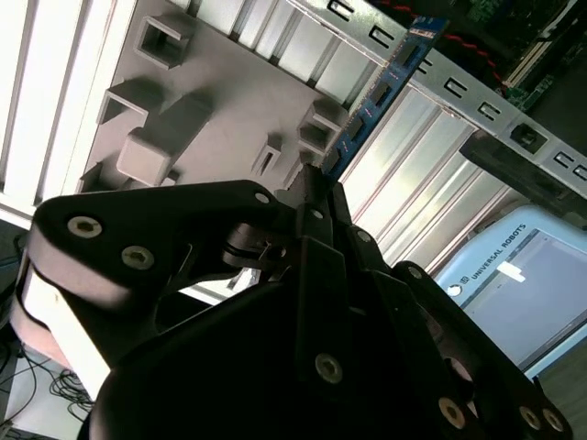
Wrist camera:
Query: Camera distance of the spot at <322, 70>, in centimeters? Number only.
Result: 32.9
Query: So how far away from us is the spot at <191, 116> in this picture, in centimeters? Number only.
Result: 30.3
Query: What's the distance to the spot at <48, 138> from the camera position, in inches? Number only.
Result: 14.3
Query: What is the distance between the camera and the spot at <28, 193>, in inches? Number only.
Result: 15.6
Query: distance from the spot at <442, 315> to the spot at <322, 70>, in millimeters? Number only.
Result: 277
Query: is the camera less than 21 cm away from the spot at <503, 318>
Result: Nope
